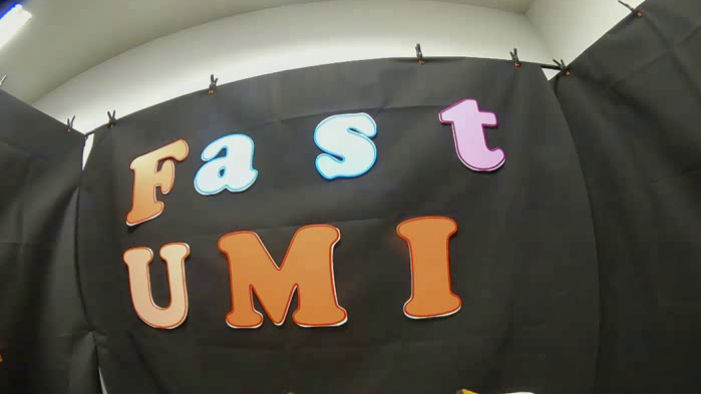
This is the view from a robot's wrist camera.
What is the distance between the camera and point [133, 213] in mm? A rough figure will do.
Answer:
971 mm
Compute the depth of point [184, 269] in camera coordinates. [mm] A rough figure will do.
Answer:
907 mm
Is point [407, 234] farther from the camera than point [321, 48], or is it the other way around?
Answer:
Point [321, 48]
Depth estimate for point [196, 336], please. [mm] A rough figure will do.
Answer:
840 mm
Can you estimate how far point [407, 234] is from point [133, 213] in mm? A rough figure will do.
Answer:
945 mm
